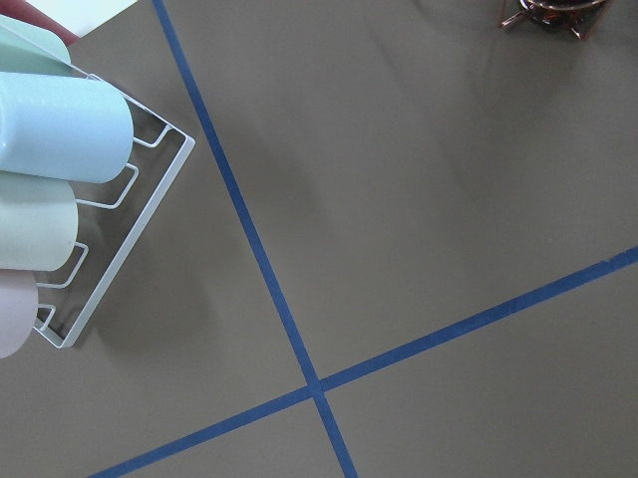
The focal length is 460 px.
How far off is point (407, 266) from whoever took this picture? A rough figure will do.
Around 36 centimeters
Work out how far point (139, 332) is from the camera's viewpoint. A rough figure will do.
Around 41 centimeters
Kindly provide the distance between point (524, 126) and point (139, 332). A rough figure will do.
Around 36 centimeters
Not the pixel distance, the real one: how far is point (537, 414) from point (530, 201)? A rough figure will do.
Around 15 centimeters
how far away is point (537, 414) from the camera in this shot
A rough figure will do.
Around 33 centimeters
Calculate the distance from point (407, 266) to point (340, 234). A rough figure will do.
Around 6 centimeters
